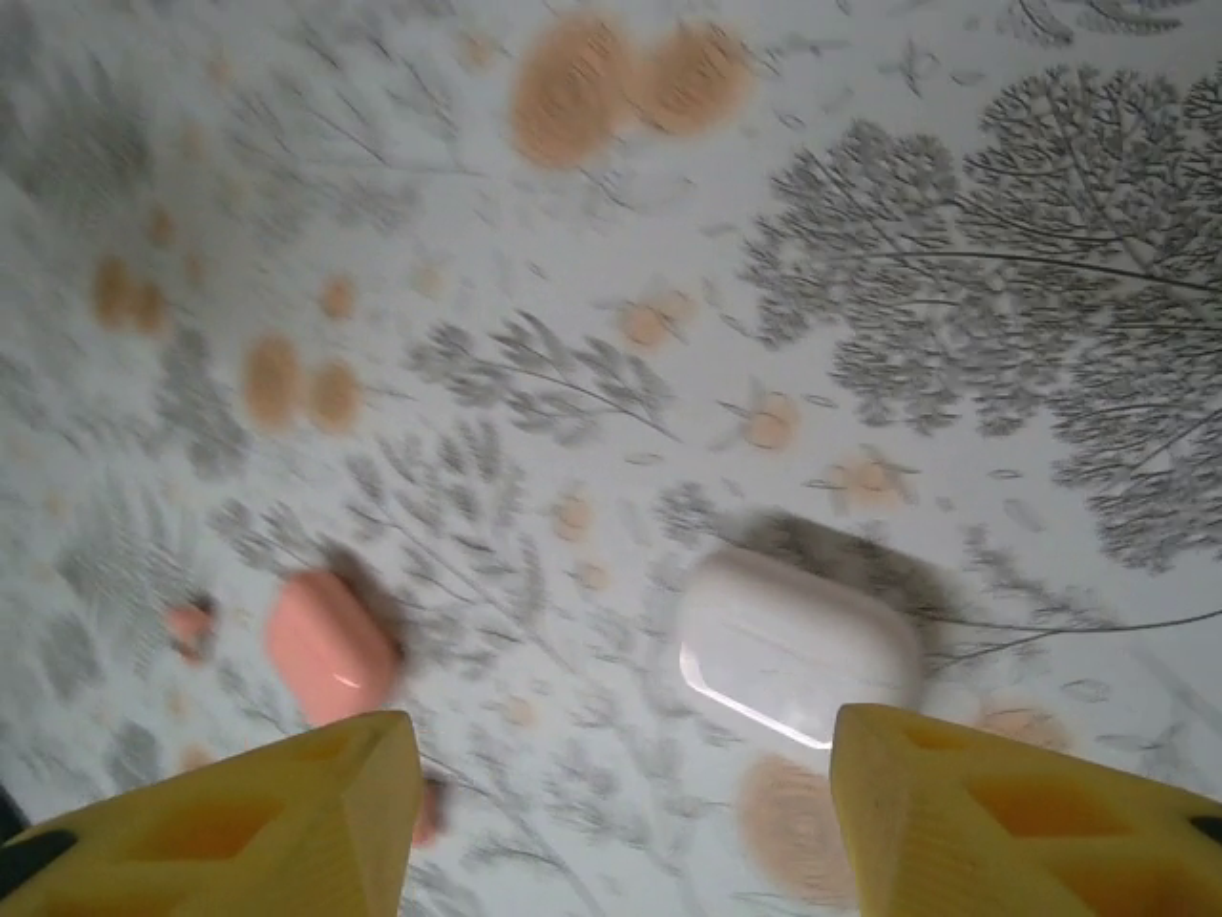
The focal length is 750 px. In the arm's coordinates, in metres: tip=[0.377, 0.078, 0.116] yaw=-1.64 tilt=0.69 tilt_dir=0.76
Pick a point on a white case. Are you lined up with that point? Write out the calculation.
White case: pixel (799, 648)
Where the gripper would land if it went straight down: (824, 615)
Error right in the image ≈ -0.005 m
Error up in the image ≈ -0.008 m
Image right, in the arm's axes = (cos(yaw), sin(yaw)) = (cos(-1.64), sin(-1.64)) = (-0.069, -0.998)
Image up, in the arm's axes = (-sin(yaw), cos(yaw)) = (0.998, -0.069)
Move = error right × image right + error up × image up = -0.005 × (-0.069, -0.998) + (-0.008) × (0.998, -0.069) = (-0.008, 0.006) m
New position = tip + move = (0.377, 0.078) + (-0.008, 0.006) = (0.369, 0.084) m
Length of the move = √((-0.008)² + 0.006²) = 0.010 m
Lined up (within 0.02 m)? 0.010 < 0.02, so yes
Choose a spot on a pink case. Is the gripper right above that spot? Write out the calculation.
Pink case: pixel (329, 648)
Where the gripper would land if it went straight down: (824, 615)
Error right in the image ≈ -0.173 m
Error up in the image ≈ -0.028 m
Image right, in the arm's axes = (cos(yaw), sin(yaw)) = (cos(-1.64), sin(-1.64)) = (-0.069, -0.998)
Image up, in the arm's axes = (-sin(yaw), cos(yaw)) = (0.998, -0.069)
Move = error right × image right + error up × image up = -0.173 × (-0.069, -0.998) + (-0.028) × (0.998, -0.069) = (-0.016, 0.175) m
New position = tip + move = (0.377, 0.078) + (-0.016, 0.175) = (0.361, 0.253) m
Length of the move = √((-0.016)² + 0.175²) = 0.176 m
Lined up (within 0.02 m)? 0.176 ≥ 0.02, so no
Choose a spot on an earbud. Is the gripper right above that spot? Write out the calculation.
Earbud: pixel (189, 619)
Where the gripper would land if it went straight down: (824, 615)
Error right in the image ≈ -0.285 m
Error up in the image ≈ -0.031 m
Image right, in the arm's axes = (cos(yaw), sin(yaw)) = (cos(-1.64), sin(-1.64)) = (-0.069, -0.998)
Image up, in the arm's axes = (-sin(yaw), cos(yaw)) = (0.998, -0.069)
Move = error right × image right + error up × image up = -0.285 × (-0.069, -0.998) + (-0.031) × (0.998, -0.069) = (-0.011, 0.287) m
New position = tip + move = (0.377, 0.078) + (-0.011, 0.287) = (0.366, 0.365) m
Length of the move = √((-0.011)² + 0.287²) = 0.287 m
Lined up (within 0.02 m)? 0.287 ≥ 0.02, so no
